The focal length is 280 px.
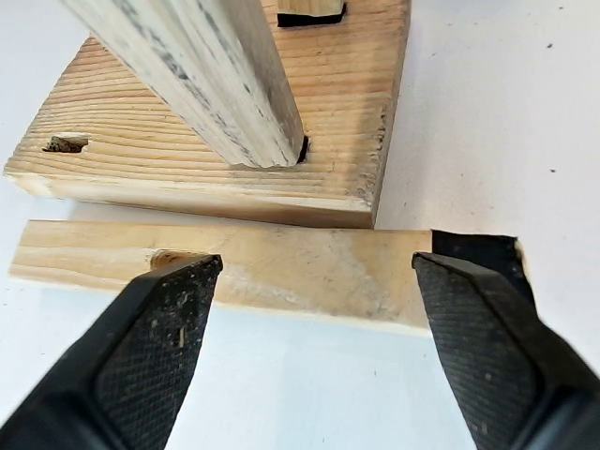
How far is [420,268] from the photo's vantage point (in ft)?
0.294

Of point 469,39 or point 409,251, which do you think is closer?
point 409,251

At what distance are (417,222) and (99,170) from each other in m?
0.165

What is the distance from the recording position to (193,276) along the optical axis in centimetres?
8.0

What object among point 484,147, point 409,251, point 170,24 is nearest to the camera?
point 170,24

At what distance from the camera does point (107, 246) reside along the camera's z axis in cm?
14.1

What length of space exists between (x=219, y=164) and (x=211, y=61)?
0.196 ft

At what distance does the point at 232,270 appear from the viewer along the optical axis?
116mm

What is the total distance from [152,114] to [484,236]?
0.177 metres

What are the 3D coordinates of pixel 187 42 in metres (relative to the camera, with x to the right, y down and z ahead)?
(-0.031, -0.052, 0.073)

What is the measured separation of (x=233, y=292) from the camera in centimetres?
11.5

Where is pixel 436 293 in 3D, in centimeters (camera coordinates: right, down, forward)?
(3.7, 1.5, 8.2)

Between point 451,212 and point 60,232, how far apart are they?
0.671ft

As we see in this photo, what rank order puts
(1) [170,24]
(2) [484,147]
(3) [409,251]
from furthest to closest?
1. (2) [484,147]
2. (3) [409,251]
3. (1) [170,24]

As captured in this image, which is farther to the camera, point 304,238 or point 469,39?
point 469,39

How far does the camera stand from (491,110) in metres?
0.145

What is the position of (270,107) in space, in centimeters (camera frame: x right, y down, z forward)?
(-1.2, -4.5, 9.5)

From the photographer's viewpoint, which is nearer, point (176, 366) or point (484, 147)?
point (176, 366)

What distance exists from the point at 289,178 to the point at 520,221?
10.1cm

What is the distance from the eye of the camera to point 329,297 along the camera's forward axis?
11.1cm

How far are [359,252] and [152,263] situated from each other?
0.297ft

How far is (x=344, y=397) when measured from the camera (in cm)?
11.2

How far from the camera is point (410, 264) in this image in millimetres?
103
